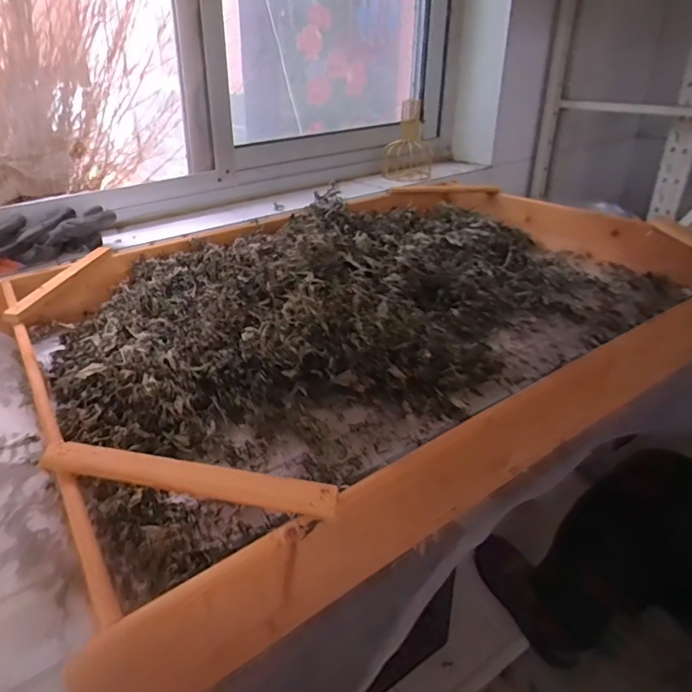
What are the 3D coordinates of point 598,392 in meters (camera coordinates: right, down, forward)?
(0.224, 0.037, 0.529)

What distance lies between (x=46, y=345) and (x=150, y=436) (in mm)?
244

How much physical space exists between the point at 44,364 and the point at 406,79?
3.392 ft

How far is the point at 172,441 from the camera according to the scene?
44.9 centimetres

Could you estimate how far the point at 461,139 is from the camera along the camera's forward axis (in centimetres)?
124.6

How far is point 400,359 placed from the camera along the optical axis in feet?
1.884

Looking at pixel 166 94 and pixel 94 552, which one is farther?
pixel 166 94

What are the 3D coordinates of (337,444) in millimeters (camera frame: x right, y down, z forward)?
(-12, 86, 485)

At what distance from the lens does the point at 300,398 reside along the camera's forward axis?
53.7 cm

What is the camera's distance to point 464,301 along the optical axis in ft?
2.347

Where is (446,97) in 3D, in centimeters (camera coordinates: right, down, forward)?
(22.2, -56.7, 114.6)

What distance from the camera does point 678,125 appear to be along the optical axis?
1.232m

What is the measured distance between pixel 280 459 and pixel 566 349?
1.243 feet

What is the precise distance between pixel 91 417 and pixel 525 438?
1.232 feet

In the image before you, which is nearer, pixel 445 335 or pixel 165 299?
pixel 165 299

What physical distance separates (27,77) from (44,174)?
24.1 centimetres

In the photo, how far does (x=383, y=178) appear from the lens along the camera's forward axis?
1072 mm

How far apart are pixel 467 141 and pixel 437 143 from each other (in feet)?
0.273

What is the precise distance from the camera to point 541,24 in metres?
1.073

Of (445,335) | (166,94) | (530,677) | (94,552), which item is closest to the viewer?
(94,552)

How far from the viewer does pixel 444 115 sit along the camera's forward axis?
3.844ft

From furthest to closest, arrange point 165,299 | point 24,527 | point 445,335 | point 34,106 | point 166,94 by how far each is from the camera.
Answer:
point 166,94 → point 34,106 → point 445,335 → point 165,299 → point 24,527

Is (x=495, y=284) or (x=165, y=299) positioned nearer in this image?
(x=165, y=299)
